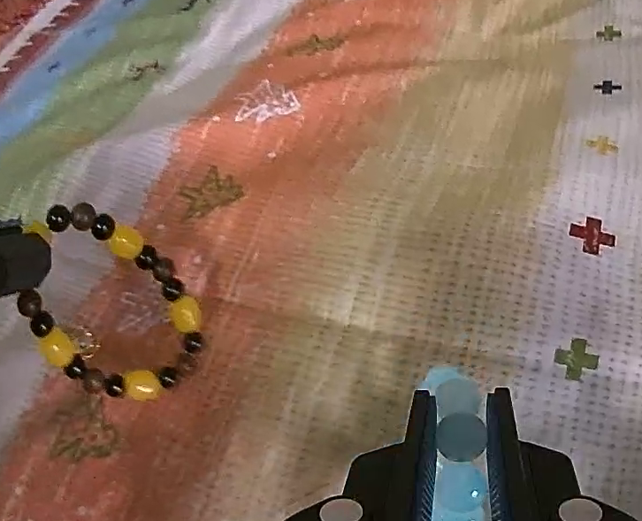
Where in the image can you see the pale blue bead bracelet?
(459, 437)

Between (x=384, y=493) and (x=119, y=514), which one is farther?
(x=119, y=514)

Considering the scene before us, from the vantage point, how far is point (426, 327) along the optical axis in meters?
0.20

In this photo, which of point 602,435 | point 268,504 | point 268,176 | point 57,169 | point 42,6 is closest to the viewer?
point 602,435

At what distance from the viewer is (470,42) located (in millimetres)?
317

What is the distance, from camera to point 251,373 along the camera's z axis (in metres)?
0.21

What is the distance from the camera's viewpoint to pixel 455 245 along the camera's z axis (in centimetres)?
22.3

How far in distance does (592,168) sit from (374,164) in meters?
0.11

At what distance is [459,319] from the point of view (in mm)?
202

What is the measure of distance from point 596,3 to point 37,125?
0.43 meters

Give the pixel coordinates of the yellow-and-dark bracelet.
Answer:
[180,313]

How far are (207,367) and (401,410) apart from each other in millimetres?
85

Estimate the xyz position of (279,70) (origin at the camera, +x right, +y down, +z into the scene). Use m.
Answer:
(-0.031, -0.122, 0.339)

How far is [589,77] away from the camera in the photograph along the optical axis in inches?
10.69

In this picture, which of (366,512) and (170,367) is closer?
(366,512)

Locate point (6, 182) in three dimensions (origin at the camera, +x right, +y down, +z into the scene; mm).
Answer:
(-236, -57, 350)

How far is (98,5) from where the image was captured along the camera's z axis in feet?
1.71

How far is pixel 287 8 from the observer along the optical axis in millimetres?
390
